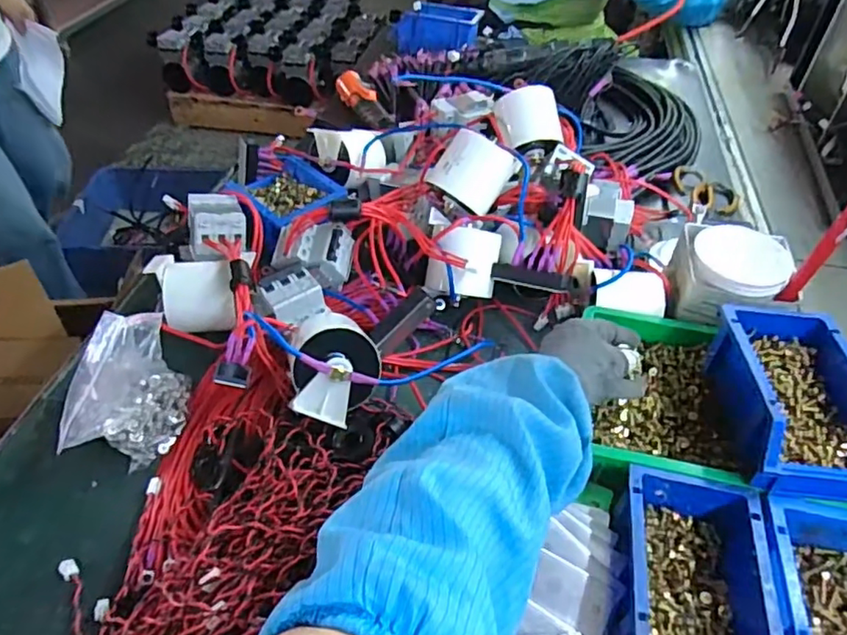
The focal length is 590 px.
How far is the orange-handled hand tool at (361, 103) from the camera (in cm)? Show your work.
Edge pixels: (338, 76), (392, 126)
Physical size parallel to the image plane ≈ 12.8 cm
Size in the image = √((392 − 338)² + (126 − 76)²) = 74 px
Distance from the camera = focal length × physical size / size in the image = 590 × 12.8 / 74 = 102.1 cm
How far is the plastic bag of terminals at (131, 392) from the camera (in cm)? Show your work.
Edge pixels: (130, 315), (130, 473)
Physical size parallel to the image plane ≈ 14.1 cm
Size in the image = 473 − 315 = 158 px
Distance from the camera = focal length × physical size / size in the image = 590 × 14.1 / 158 = 52.7 cm
